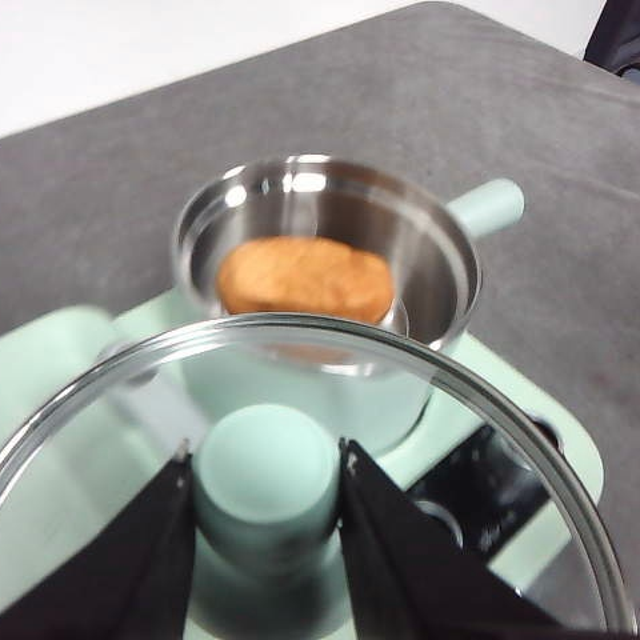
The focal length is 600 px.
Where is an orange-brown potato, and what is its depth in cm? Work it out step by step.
Location: (324, 276)
Edge pixels: (219, 271), (392, 284)
Size in the image = √((392 - 219)² + (284 - 271)²) = 173 px
True size ≈ 8.9 cm
Distance from the camera = focal length · true size / size in the image = 600 · 8.9 / 173 = 30.9 cm
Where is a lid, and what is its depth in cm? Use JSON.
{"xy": [475, 463], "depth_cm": 32.6}
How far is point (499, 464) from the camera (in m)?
0.325
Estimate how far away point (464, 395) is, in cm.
18.2
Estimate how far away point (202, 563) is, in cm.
11.7
